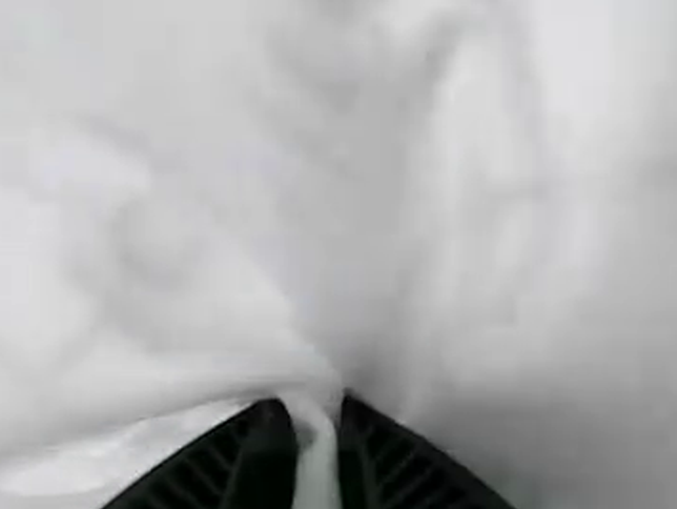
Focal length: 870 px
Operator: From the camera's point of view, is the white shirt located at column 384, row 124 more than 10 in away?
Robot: no
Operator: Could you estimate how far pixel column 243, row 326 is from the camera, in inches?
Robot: 5.5 in
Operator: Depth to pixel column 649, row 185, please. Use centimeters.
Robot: 13.3 cm
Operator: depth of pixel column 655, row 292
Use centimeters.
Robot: 13.5 cm
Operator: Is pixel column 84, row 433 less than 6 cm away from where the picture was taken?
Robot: no
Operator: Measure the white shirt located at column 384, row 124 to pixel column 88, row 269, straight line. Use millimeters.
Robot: 53 mm
